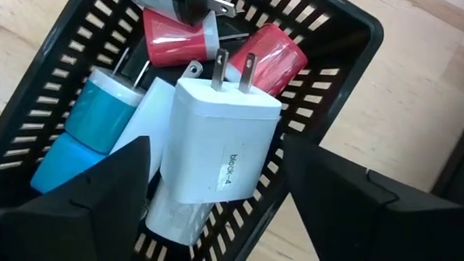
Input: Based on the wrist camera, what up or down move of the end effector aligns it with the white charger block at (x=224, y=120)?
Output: Should be 1.3 cm up.
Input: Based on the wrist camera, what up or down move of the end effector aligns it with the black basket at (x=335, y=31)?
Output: Should be 4.2 cm up.
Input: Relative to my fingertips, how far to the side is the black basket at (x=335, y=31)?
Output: Should be 4.9 cm right.
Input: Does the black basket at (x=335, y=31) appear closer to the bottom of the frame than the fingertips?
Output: Nope.
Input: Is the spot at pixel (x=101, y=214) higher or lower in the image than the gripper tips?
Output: In the image, the spot at pixel (x=101, y=214) appears lower than the gripper tips.
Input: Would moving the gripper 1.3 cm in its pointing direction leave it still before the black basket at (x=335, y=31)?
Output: Yep
